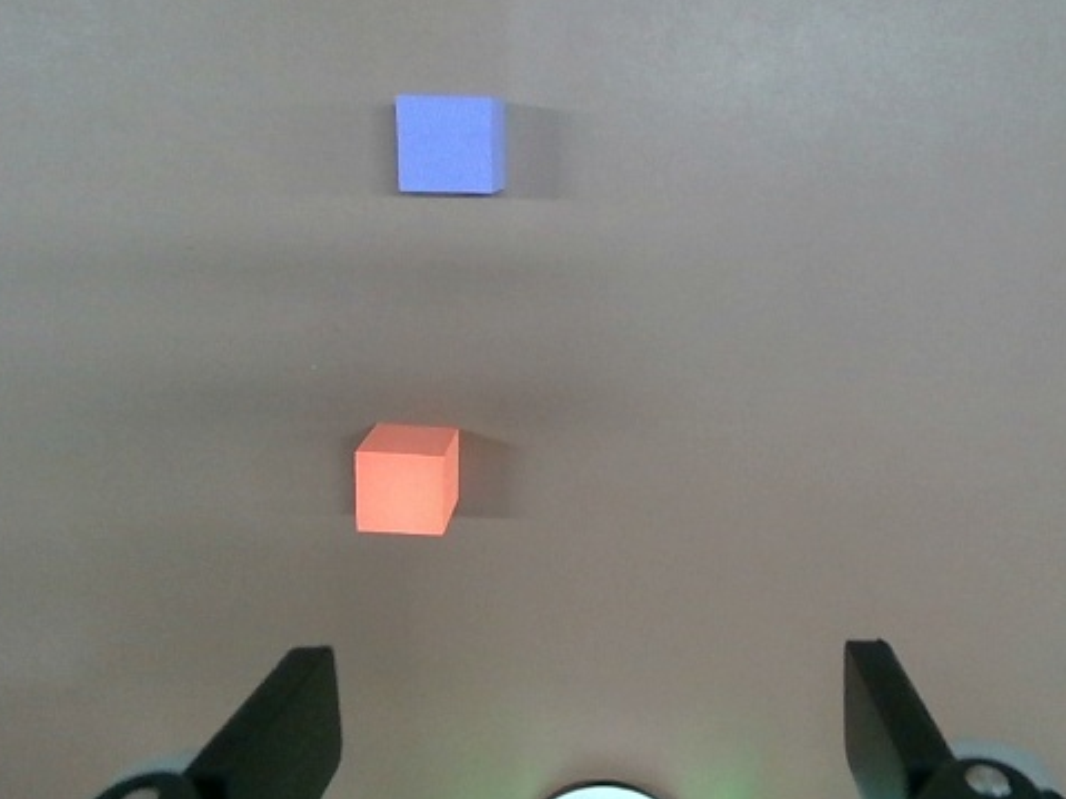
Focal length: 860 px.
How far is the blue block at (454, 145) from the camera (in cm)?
54.1
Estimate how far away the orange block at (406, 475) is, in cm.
62.7
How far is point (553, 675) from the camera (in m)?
0.712
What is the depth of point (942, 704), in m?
0.726
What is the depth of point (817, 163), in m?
0.612
